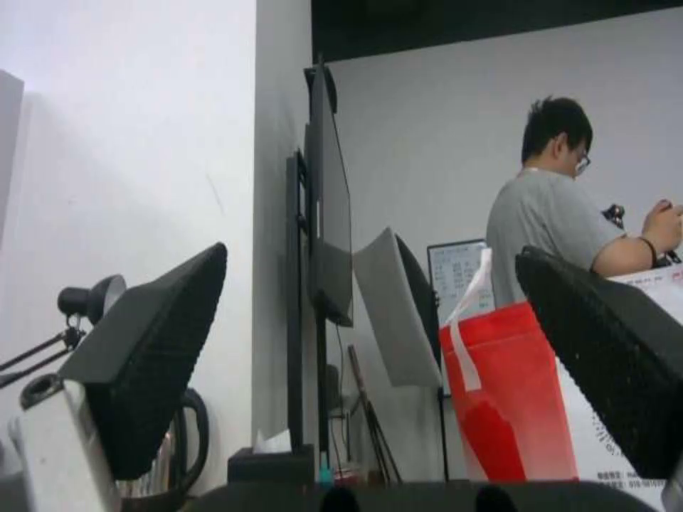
| front-most of the surface at (318, 173), the surface at (205, 83) | The surface at (318, 173). |
| the surface at (482, 340) depth estimate | 0.39 meters. |
| the surface at (368, 97) z distance from camera | 3.72 meters. |
| the surface at (371, 438) distance from lens | 2.82 meters. |
| the surface at (58, 152) depth from viewpoint | 1.25 meters. |
| lens-to-surface at (447, 72) distance | 3.61 meters. |
